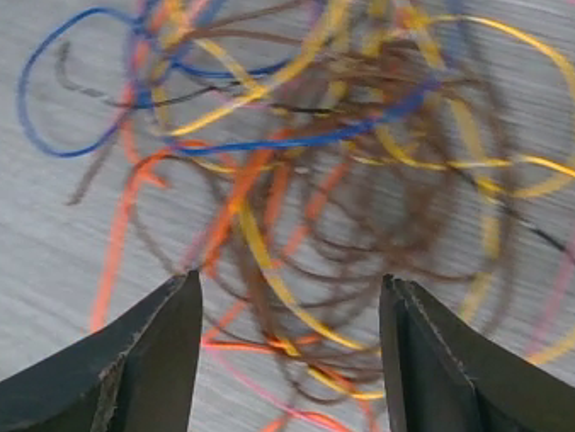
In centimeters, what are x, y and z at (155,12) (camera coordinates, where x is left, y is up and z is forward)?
(5.2, 8.1, 26.5)

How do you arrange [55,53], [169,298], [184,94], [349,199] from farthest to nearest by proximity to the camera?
[55,53], [184,94], [349,199], [169,298]

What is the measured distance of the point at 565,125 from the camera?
0.21 metres

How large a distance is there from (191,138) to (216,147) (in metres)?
0.01

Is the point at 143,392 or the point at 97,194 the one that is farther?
the point at 97,194

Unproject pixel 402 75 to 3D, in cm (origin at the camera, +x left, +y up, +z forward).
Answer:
(-4.0, 4.9, 23.1)

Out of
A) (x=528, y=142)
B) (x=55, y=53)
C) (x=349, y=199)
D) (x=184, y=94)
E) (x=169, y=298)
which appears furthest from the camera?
(x=55, y=53)

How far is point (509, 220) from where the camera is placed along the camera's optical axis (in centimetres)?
22.2

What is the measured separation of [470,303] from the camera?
0.23 meters

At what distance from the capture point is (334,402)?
0.25m

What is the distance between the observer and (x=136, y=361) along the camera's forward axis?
0.10 m

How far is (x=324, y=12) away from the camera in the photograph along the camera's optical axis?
0.788 ft

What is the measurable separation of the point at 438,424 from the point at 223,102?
183mm

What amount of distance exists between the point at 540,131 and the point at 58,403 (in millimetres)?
185

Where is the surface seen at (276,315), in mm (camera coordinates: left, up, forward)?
(4, -38, 255)

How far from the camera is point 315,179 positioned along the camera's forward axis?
24.6cm

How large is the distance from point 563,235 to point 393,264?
5.8 centimetres

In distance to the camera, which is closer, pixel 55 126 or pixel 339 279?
pixel 339 279

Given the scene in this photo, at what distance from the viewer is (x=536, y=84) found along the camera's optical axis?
21.7 cm

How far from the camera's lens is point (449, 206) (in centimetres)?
22.9

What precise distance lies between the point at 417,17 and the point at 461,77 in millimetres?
26

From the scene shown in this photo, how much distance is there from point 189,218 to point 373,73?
3.61 inches
